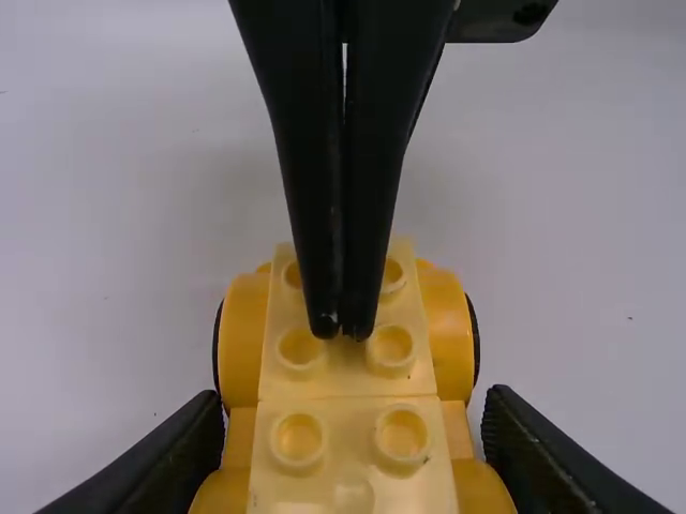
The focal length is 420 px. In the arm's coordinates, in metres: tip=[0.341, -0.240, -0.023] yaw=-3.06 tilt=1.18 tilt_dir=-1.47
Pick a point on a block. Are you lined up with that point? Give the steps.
Block: pixel (358, 455)
Going straight down, the gripper lands at: (354, 412)
Gap right in the picture ~ 0.003 m
Gap up in the picture ~ -0.018 m
Picture right, in the arm's axes = (cos(yaw), sin(yaw)) = (cos(-3.06), sin(-3.06)) = (-0.997, -0.082)
Picture up, in the arm's axes = (-sin(yaw), cos(yaw)) = (0.082, -0.997)
Move = gap right * picture right + gap up * picture up = 0.003 * (-0.997, -0.082) + (-0.018) * (0.082, -0.997) = (-0.004, 0.018) m
New position = tip + move = (0.341, -0.240) + (-0.004, 0.018) = (0.337, -0.222) m
Length of the move = sqrt((-0.004)**2 + 0.018**2) = 0.018 m
Lined up (within 0.02 m)? 0.018 < 0.02, so yes
